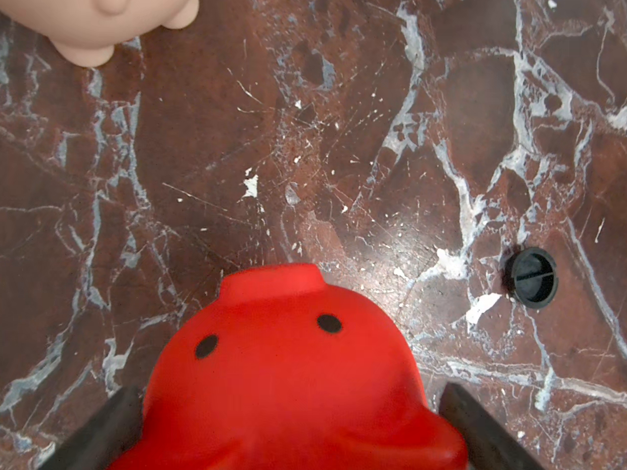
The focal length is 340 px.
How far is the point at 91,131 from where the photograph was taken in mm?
159

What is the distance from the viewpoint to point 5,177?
0.487 ft

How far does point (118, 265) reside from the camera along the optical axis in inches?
6.42

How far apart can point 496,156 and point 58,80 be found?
0.256m

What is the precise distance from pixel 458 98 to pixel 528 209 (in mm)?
83

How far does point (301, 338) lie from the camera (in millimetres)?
97

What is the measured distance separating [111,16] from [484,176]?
0.217m

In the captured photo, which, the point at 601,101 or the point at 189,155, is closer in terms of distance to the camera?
the point at 189,155

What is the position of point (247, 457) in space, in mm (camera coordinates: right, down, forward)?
(-15, 45, 76)

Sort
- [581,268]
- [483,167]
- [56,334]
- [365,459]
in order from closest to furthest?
1. [365,459]
2. [56,334]
3. [483,167]
4. [581,268]

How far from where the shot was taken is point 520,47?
0.763 ft

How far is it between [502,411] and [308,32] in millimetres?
246

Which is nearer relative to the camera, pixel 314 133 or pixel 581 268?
pixel 314 133

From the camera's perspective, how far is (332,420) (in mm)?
82

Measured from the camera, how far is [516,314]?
0.229m

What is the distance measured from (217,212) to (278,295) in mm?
81

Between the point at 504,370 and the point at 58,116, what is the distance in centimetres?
28.7

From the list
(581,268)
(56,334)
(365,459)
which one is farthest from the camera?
(581,268)

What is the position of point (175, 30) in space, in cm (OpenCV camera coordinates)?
(-7.4, -10.3, 17.0)

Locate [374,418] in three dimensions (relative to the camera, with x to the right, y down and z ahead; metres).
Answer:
(0.014, 0.040, 0.084)

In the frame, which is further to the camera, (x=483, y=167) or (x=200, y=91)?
(x=483, y=167)

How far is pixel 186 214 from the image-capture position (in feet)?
0.565

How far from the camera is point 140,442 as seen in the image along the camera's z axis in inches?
3.22
